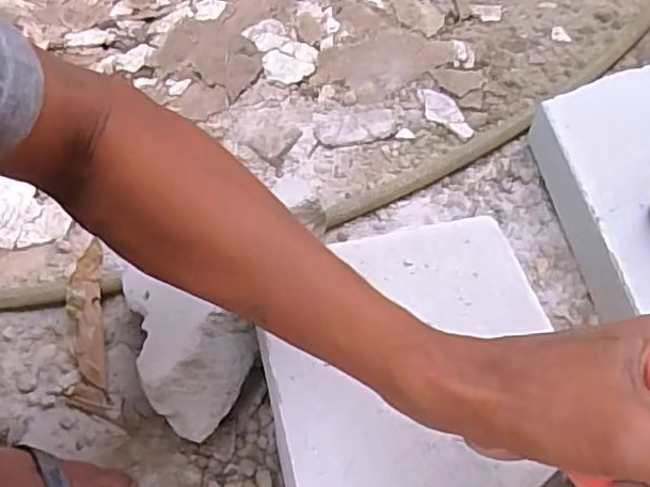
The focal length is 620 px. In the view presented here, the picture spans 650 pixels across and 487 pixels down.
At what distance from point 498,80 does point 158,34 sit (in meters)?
0.49

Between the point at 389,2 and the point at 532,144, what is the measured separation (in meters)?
0.30

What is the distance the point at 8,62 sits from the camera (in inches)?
10.05

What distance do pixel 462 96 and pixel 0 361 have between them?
0.60 m

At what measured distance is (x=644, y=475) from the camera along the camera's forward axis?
9.90 inches

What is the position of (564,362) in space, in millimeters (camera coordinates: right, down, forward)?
(99, 48, 279)

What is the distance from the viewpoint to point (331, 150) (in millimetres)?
738

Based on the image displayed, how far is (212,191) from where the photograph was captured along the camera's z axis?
317 millimetres

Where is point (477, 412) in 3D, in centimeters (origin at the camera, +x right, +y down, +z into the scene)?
(6.4, 7.0, 28.4)

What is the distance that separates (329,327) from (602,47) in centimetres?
69.9

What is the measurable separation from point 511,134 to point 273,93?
29.9 cm

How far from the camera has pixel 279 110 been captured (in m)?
0.78

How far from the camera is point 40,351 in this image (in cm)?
60.5

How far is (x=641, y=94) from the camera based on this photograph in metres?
0.68

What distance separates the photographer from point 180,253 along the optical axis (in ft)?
1.06

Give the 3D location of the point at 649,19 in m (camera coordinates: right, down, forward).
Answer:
(0.439, -0.310, 0.852)

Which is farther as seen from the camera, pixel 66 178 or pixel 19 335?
pixel 19 335

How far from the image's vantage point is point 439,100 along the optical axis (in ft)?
2.55

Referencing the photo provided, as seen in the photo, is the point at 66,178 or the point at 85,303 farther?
the point at 85,303

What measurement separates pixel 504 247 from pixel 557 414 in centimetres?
24.0
